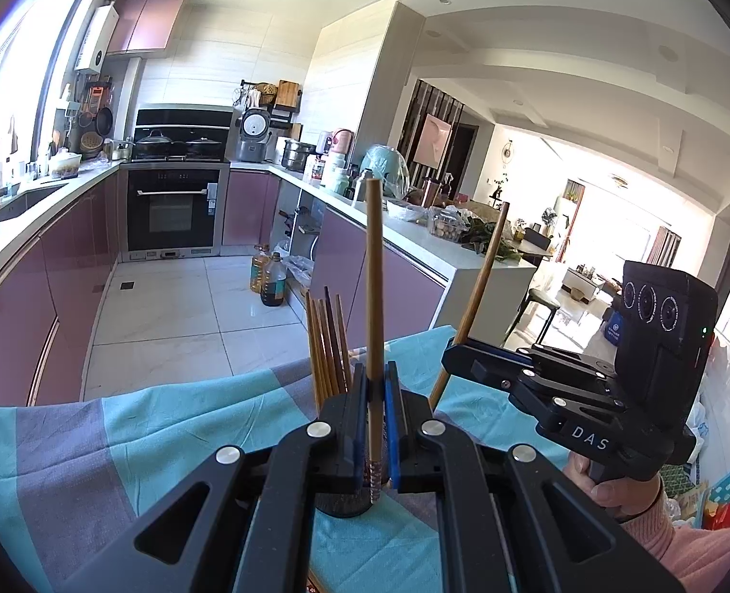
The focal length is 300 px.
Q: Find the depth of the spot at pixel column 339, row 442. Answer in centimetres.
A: 7.5 cm.
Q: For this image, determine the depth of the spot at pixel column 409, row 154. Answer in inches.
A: 138.2 in.
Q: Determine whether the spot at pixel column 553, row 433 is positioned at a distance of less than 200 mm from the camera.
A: Yes.
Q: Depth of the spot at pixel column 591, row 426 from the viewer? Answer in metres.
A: 0.085 m.
